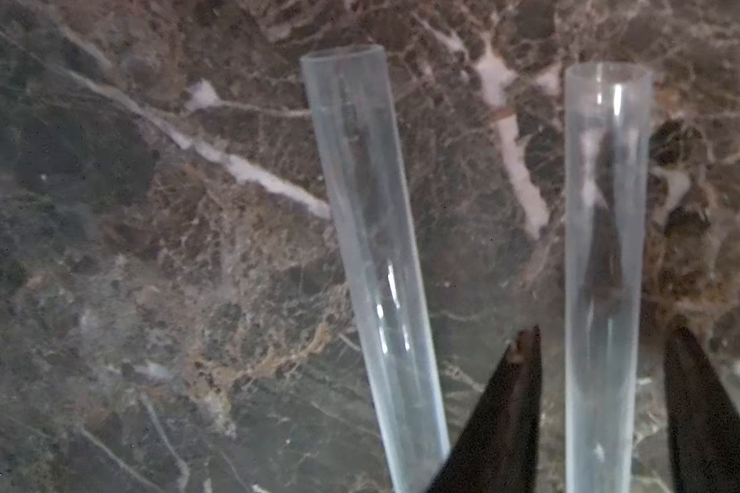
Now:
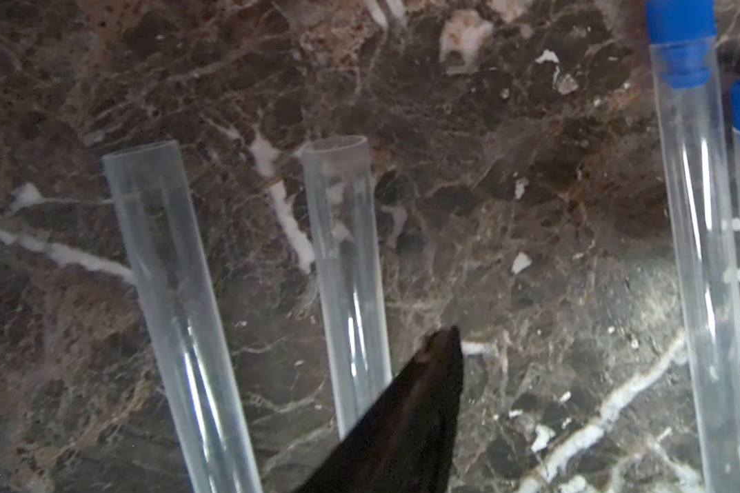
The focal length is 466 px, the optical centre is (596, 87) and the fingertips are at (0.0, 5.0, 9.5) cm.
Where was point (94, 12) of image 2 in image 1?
out of view
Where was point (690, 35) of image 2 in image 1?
out of view
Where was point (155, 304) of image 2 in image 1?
[353, 242]
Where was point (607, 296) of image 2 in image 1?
out of view
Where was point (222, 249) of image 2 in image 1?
[427, 191]
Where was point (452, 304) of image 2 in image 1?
[736, 312]
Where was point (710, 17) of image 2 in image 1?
out of view
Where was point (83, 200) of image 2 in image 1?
[264, 108]
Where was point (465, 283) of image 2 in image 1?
out of view
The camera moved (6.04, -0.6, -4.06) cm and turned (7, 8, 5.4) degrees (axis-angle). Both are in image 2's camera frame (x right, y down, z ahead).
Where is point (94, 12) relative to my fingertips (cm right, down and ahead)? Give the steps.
Match in image 1: out of view, so can't triangulate
Depth by eye ≈ 13.0 cm
Right of the camera = (x − centre x) × depth ÷ focal length = (94 − 596) × 13.0 ÷ 466 = -14.0 cm
Down from the camera = (y − centre y) × depth ÷ focal length = (12 − 87) × 13.0 ÷ 466 = -2.1 cm
Offset = (right, down, depth) − fingertips = (-14.0, -2.1, 13.0) − (0.0, 5.0, 9.5) = (-14.0, -7.1, 3.5) cm
Would the fingertips close on that exact spot? no
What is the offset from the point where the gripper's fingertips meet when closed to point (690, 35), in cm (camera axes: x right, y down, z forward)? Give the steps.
Match in image 1: out of view, so can't triangulate
Depth by eye ≈ 10.3 cm
Right of the camera = (x − centre x) × depth ÷ focal length = (690 − 596) × 10.3 ÷ 466 = 2.1 cm
Down from the camera = (y − centre y) × depth ÷ focal length = (35 − 87) × 10.3 ÷ 466 = -1.1 cm
Offset = (right, down, depth) − fingertips = (2.1, -1.1, 10.3) − (0.0, 5.0, 9.5) = (2.1, -6.1, 0.8) cm
Would the fingertips close on that exact spot? no
